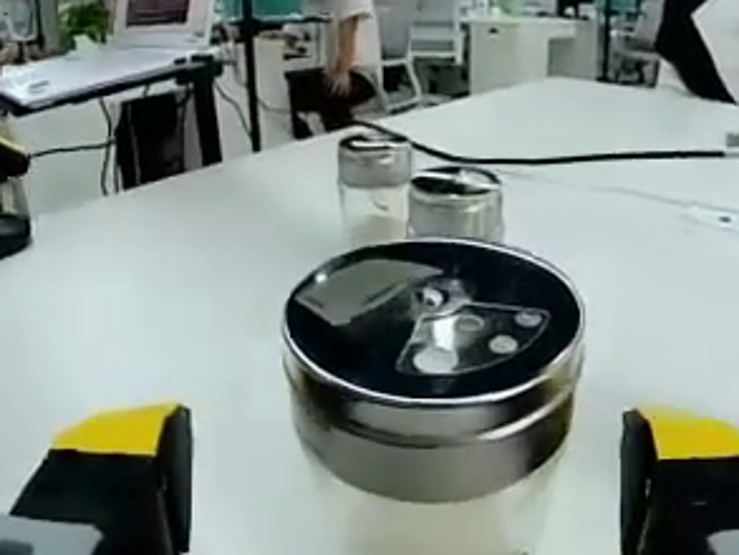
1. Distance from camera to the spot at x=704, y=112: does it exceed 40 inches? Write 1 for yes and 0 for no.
0
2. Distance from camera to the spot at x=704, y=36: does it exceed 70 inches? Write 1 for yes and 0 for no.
0
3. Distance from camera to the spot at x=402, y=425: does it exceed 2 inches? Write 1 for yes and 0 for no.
1
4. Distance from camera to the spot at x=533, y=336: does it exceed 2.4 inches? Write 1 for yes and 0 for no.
1
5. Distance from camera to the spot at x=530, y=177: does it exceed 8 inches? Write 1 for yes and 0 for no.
1
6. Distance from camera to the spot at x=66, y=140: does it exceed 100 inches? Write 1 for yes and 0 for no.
0
